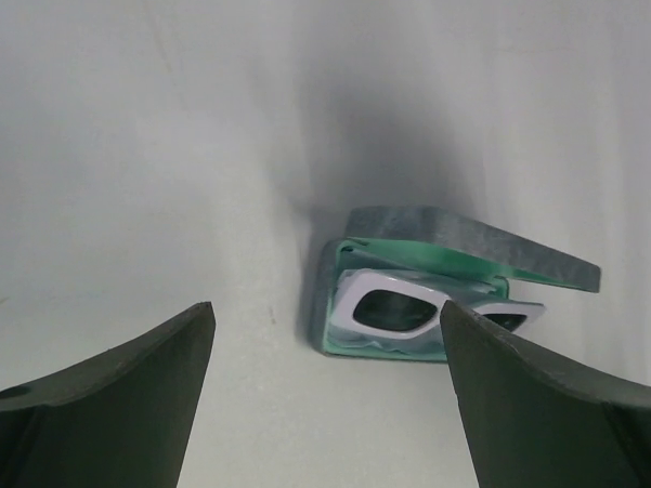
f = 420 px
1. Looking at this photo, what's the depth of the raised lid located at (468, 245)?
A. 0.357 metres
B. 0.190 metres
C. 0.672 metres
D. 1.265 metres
B. 0.190 metres
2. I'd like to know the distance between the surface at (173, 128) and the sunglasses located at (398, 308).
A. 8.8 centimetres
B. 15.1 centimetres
B. 15.1 centimetres
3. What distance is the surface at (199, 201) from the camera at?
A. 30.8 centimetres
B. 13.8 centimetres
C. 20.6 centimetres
C. 20.6 centimetres
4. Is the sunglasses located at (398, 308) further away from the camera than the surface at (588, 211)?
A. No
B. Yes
A. No
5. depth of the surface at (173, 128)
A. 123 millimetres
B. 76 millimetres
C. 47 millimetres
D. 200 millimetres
D. 200 millimetres
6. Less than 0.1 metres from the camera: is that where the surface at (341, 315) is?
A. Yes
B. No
B. No
